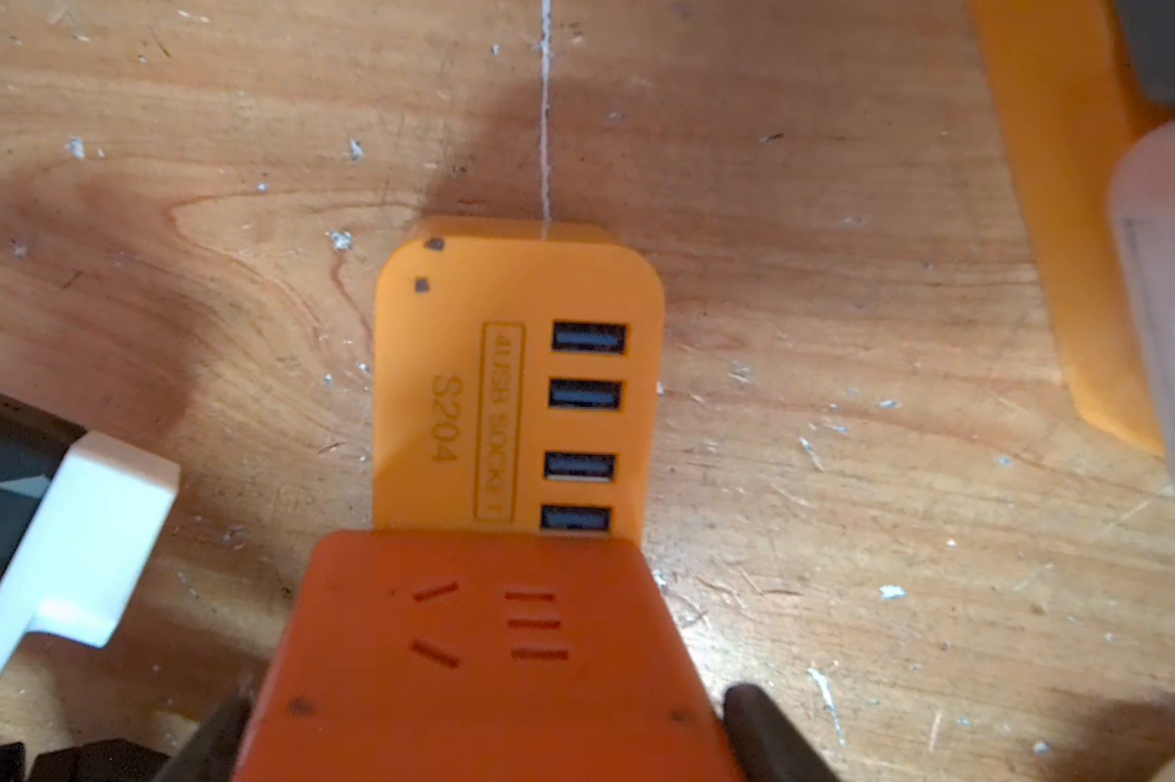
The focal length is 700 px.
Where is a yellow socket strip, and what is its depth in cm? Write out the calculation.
Pixel: (442, 324)
Opposite edges: (375, 371), (658, 384)
Size in the image = sqrt((658 - 375)^2 + (384 - 371)^2) = 283 px
Real size: about 4.5 cm
Distance = focal length * real size / size in the image = 700 * 4.5 / 283 = 11.1 cm
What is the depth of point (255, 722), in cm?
7.8
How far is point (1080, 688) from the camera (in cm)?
15.2
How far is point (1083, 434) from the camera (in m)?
0.142
